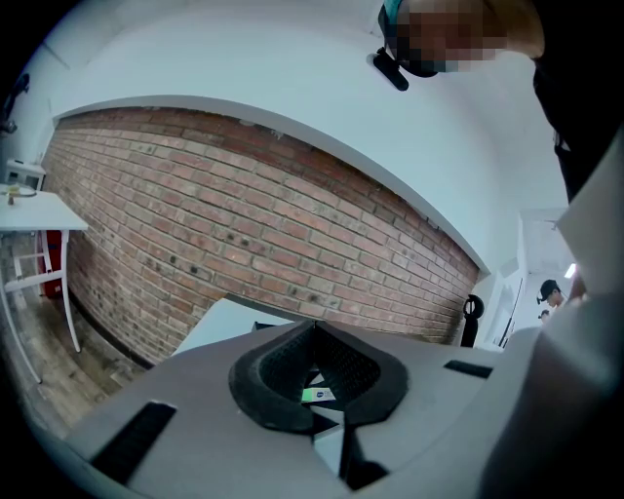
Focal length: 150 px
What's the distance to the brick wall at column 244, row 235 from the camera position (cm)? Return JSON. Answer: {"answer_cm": 52}
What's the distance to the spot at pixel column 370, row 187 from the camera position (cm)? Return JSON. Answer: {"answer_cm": 62}
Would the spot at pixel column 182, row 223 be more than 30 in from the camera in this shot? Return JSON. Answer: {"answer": false}
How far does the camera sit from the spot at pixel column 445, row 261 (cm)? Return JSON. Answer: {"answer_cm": 79}
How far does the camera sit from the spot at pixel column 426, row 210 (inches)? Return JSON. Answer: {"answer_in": 24}
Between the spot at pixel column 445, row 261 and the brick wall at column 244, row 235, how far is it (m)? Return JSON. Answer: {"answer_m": 1.18}
